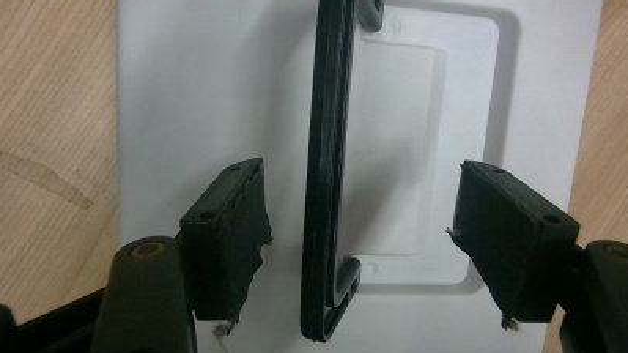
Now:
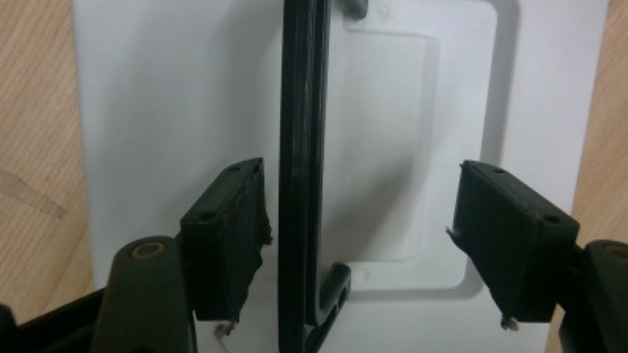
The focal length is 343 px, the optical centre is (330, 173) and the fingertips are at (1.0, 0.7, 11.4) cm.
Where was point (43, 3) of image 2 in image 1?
[85, 10]
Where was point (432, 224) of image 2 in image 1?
[435, 222]
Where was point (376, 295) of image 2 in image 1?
[384, 288]
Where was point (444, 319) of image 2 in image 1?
[447, 313]
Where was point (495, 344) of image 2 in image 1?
[495, 342]
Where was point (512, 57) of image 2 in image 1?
[512, 69]
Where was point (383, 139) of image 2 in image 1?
[392, 141]
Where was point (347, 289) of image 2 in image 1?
[357, 280]
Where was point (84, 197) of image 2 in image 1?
[111, 190]
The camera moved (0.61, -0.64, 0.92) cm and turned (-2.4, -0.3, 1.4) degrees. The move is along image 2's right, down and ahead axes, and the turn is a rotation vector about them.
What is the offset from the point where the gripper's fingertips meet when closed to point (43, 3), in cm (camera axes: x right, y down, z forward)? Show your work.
In image 1: (85, 10)
Lens distortion: small
Without the rotation = (85, 10) rotated by (2.4, 0.3, -1.4) degrees = (79, -1)
Parallax in x = 79 - 43 = 36 px
Pixels from centre = 79 - 330 = -251 px
Depth = (focal length * move right - pixels from centre * move ahead) / parallax = (343 * 0.61 - (-251) * 0.92) / 36 = (209.23 - (-230.92)) / 36 = 440.15 / 36 = 12.2 cm
Right of the camera = (x - centre x) * depth / focal length = (43 - 330) * 12.2 / 343 = -10.2 cm
Down from the camera = (y - centre y) * depth / focal length = (3 - 173) * 12.2 / 343 = -6.0 cm
From the fingertips = (right, down, depth) - fingertips = (-10.2, -6.0, 12.2) - (1.0, 0.7, 11.4) = (-11.2, -6.7, 0.8) cm
Between the fingers? no
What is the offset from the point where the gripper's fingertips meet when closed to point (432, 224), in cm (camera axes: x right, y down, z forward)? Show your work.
In image 1: (435, 222)
Lens distortion: small
Without the rotation = (435, 222) rotated by (2.4, 0.3, -1.4) degrees = (437, 205)
Parallax in y = 205 - 224 = -19 px
Pixels from centre = 205 - 173 = 32 px
Depth = (focal length * move down - pixels from centre * move ahead) / parallax = (343 * (-0.64) - 32 * 0.92) / (-19) = (-219.52 - 29.44) / (-19) = -248.96 / (-19) = 13.1 cm
Right of the camera = (x - centre x) * depth / focal length = (432 - 330) * 13.1 / 343 = 3.9 cm
Down from the camera = (y - centre y) * depth / focal length = (224 - 173) * 13.1 / 343 = 1.9 cm
From the fingertips = (right, down, depth) - fingertips = (3.9, 1.9, 13.1) - (1.0, 0.7, 11.4) = (2.9, 1.2, 1.7) cm
Between the fingers? maybe
